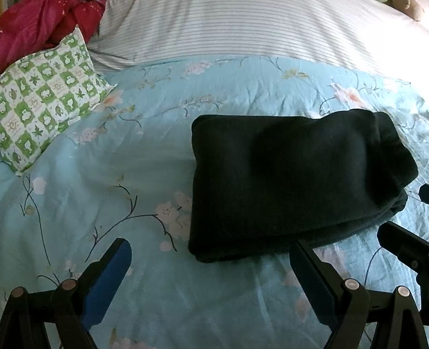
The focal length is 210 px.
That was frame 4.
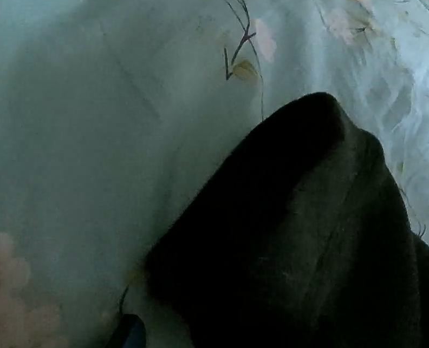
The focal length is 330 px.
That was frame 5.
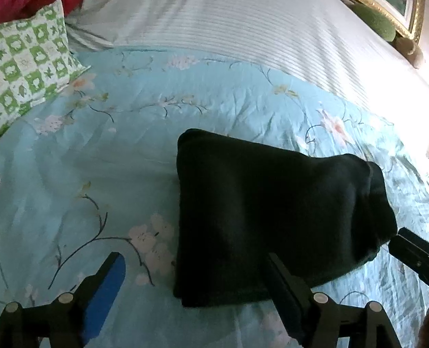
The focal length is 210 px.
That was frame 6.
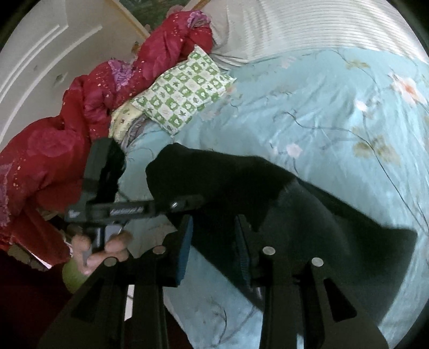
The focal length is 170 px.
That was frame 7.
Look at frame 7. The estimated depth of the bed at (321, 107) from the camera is 23.8cm.
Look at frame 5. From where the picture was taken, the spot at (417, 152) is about 26.9cm away.
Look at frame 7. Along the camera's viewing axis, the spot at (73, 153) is 34.8cm out.
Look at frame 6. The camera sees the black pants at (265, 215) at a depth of 17.0cm.
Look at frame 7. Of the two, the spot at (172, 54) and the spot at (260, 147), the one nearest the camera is the spot at (260, 147).
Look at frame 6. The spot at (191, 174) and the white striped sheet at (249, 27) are 47.2cm apart.
